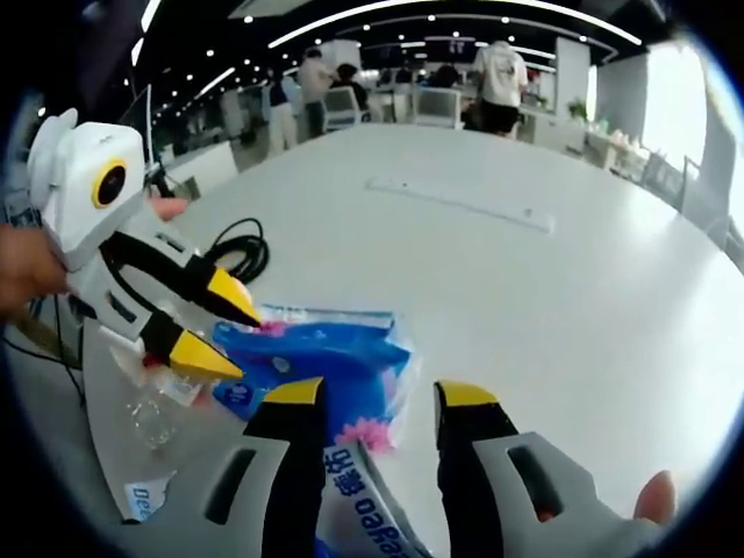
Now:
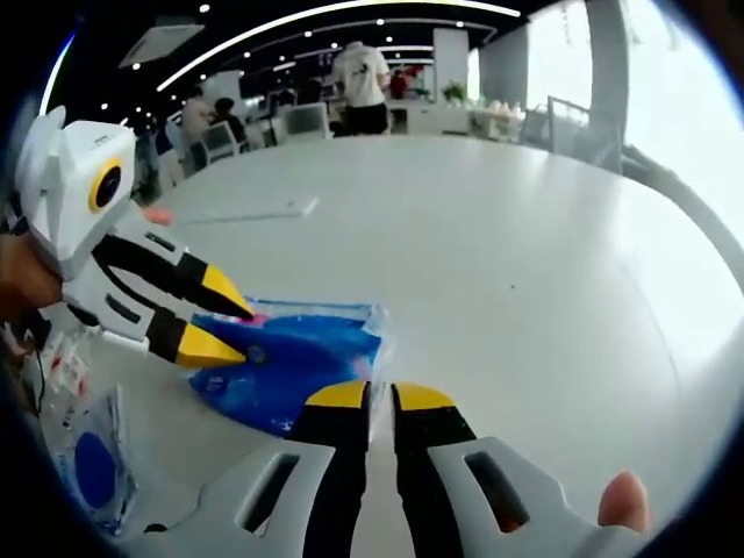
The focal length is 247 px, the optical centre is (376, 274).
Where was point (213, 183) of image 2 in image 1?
[378, 147]
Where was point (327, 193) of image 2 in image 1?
[556, 212]
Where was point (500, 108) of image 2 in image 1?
[621, 139]
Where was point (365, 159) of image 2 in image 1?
[559, 179]
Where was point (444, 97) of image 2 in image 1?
[569, 112]
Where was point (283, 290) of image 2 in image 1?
[582, 326]
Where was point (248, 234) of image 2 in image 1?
[499, 235]
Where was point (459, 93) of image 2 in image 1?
[584, 112]
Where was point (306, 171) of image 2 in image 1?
[508, 171]
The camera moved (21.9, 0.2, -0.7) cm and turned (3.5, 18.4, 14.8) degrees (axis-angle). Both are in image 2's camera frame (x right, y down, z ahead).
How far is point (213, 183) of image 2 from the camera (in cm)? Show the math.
In image 1: (378, 147)
Lens distortion: too large to triangulate
Estimated depth ≈ 57.5 cm
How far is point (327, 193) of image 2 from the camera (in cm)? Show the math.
In image 1: (556, 212)
Lens distortion: too large to triangulate
Estimated depth ≈ 38.0 cm
